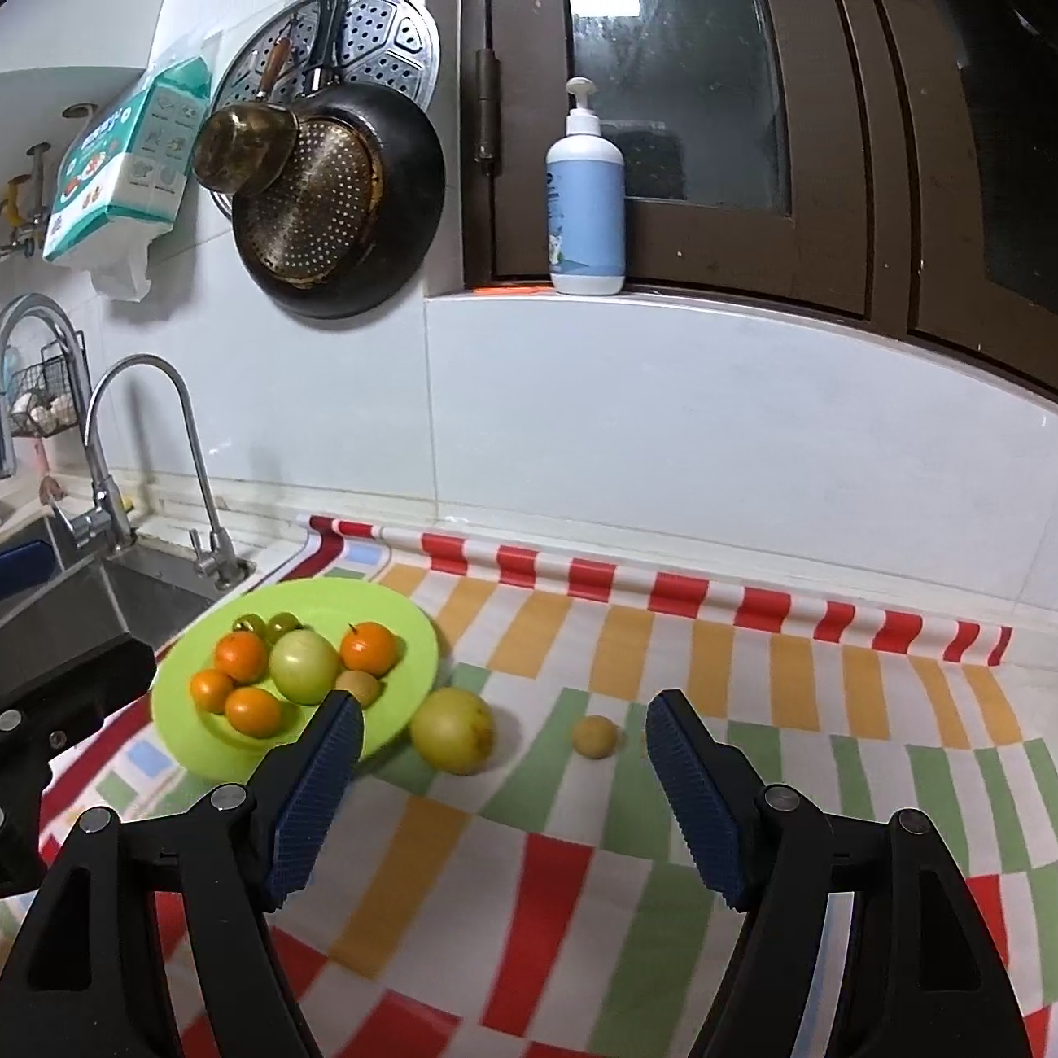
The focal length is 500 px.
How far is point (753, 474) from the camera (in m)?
0.355
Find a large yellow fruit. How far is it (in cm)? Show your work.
Location: (454, 732)
Edges: (420, 705), (488, 755)
Size in the image = √((488 - 420)² + (755 - 705)²) = 84 px
True size ≈ 4.7 cm
Distance from the camera = focal length × true size / size in the image = 500 × 4.7 / 84 = 28.0 cm
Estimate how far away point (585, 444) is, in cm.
39.4
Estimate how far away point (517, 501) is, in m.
0.441
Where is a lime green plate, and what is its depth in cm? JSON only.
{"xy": [205, 744], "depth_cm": 26.9}
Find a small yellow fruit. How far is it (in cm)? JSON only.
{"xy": [594, 736], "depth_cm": 28.0}
